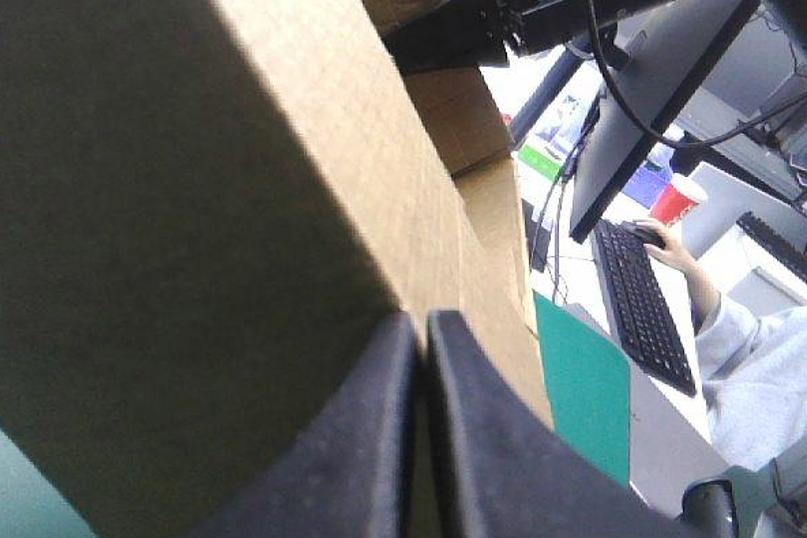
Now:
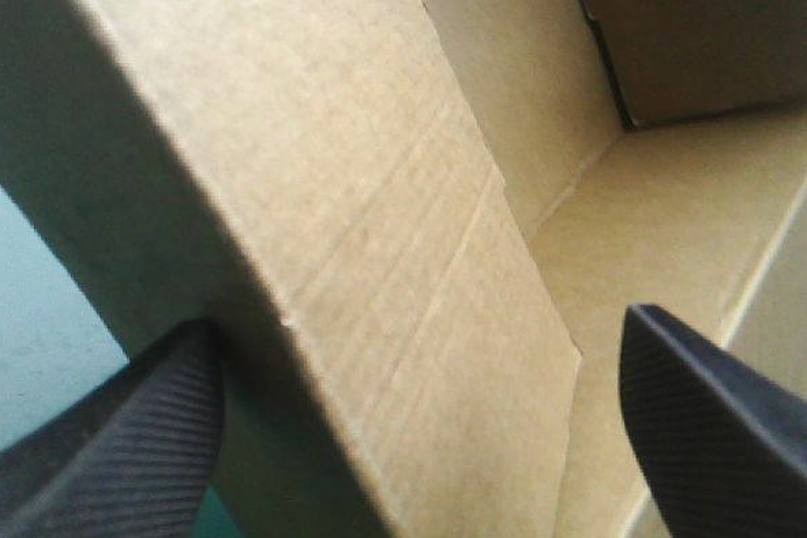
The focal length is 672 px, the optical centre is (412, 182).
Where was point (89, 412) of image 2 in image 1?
on the gripper
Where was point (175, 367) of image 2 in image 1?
on the gripper
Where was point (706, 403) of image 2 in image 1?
on the gripper
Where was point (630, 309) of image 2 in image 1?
on the gripper
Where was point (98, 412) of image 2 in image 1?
on the gripper
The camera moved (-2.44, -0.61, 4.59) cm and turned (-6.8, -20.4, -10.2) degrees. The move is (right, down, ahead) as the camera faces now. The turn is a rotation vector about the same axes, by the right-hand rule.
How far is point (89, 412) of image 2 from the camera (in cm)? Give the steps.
Match in image 1: it moves with the camera, so can't triangulate
Estimated depth ≈ 8.6 cm
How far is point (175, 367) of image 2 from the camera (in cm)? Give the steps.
Match in image 1: it moves with the camera, so can't triangulate
Estimated depth ≈ 9.9 cm
